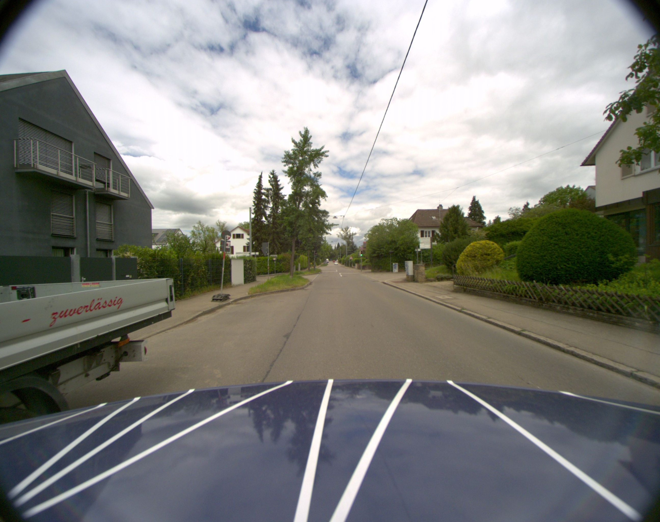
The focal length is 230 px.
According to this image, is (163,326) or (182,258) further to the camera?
(182,258)

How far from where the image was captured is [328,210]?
1520 cm

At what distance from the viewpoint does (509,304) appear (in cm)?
757

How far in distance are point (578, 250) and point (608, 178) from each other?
12.8 metres

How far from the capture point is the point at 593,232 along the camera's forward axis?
6375 millimetres

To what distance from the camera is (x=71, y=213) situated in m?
12.2

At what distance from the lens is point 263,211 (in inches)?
1309

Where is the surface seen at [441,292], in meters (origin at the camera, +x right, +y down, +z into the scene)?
(5.25, 1.39, 11.05)

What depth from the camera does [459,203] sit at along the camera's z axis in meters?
30.3

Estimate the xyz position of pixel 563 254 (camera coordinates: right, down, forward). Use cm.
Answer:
(663, -26, 661)

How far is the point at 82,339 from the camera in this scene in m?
1.92

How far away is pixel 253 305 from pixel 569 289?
10.5m

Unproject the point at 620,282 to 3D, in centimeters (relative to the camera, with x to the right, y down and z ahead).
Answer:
(752, 49, 603)

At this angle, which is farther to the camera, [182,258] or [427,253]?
[427,253]

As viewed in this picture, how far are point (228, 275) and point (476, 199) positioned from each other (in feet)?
194

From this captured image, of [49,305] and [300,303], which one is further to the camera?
[300,303]

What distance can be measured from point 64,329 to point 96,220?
16.8 m

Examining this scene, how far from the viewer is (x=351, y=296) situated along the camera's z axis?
427 inches

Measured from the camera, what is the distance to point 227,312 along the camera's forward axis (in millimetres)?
8422

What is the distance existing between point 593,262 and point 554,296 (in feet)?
4.75

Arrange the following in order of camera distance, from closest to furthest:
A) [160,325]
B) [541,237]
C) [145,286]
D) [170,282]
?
[160,325] < [541,237] < [145,286] < [170,282]

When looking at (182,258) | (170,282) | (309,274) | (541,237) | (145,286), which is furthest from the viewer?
(309,274)

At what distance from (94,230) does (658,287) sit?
75.6 ft
